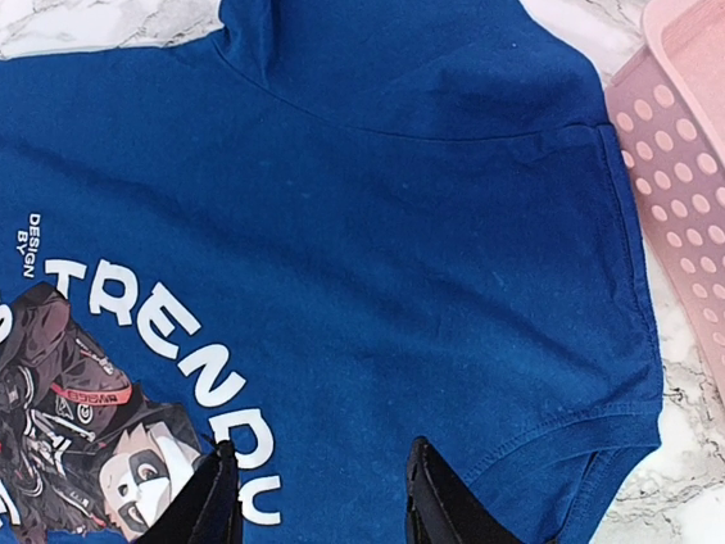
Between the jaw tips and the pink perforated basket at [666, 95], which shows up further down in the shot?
The jaw tips.

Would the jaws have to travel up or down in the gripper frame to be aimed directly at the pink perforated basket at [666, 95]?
Up.

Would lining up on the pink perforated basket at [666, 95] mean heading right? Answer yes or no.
Yes.

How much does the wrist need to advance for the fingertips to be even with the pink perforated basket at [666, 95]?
6.2cm.

